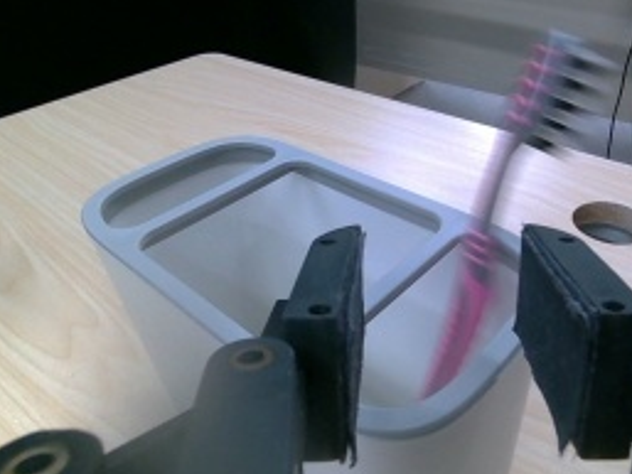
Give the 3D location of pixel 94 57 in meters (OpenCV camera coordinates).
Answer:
(-0.513, -0.423, 1.342)

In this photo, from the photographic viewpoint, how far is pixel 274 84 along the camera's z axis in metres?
0.596

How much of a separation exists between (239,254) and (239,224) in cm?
1.5

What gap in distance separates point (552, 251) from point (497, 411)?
0.058m

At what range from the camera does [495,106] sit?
1.604 m

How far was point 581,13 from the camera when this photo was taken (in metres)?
1.267

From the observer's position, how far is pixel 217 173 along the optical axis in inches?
8.78

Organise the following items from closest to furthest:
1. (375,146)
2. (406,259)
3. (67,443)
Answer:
(67,443) → (406,259) → (375,146)

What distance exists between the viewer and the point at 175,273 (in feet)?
0.632

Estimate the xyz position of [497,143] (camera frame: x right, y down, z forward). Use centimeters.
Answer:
(15.4, -7.9, 43.4)

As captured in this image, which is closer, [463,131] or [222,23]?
[463,131]

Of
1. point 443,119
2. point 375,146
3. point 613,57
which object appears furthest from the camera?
point 613,57

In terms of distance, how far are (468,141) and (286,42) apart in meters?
1.187

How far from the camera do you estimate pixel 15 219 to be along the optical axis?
42.0cm

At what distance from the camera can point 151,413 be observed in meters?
0.259

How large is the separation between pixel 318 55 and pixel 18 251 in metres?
1.210

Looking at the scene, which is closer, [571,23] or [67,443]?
[67,443]

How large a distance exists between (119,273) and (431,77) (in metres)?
1.689

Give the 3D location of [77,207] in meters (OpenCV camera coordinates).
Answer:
(-0.174, -0.022, 0.425)

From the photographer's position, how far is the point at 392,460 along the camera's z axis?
0.360 ft

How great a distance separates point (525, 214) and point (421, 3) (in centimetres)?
144.8

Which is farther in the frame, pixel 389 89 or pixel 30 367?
pixel 389 89

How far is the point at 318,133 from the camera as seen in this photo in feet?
1.595
